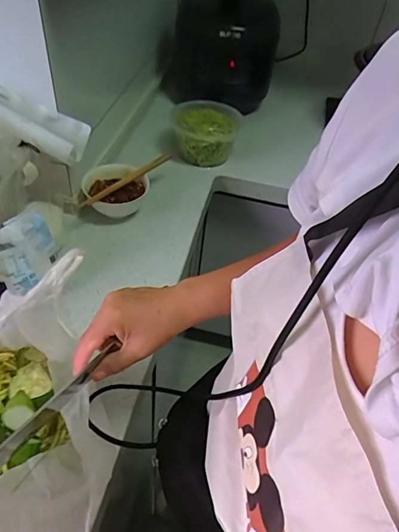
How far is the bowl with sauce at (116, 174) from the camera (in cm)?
83.1
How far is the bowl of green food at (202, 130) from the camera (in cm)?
101.2
